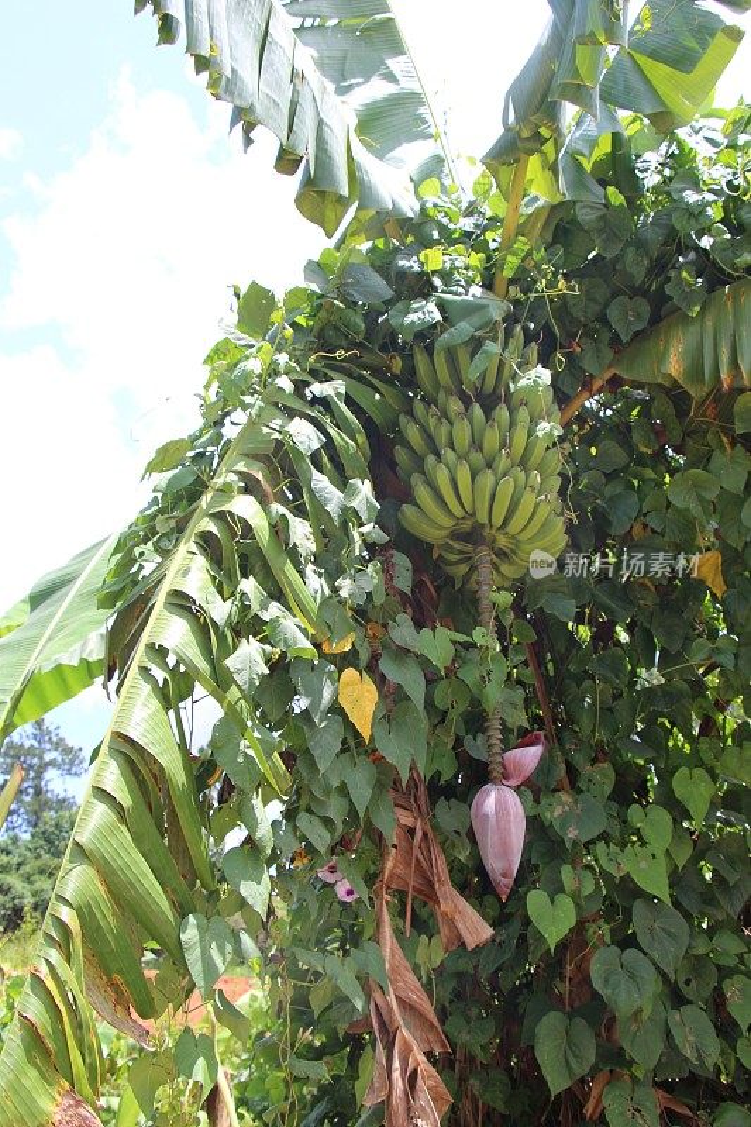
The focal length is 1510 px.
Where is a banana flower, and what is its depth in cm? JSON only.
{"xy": [505, 814], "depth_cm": 294.4}
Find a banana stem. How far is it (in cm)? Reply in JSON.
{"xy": [489, 626], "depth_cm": 310.4}
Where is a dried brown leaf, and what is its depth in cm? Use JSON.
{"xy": [430, 871], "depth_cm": 306.3}
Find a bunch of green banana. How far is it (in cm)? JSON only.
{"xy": [482, 464], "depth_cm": 306.9}
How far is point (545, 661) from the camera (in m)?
3.56
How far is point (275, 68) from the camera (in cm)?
308.1
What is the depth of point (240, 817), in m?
2.61
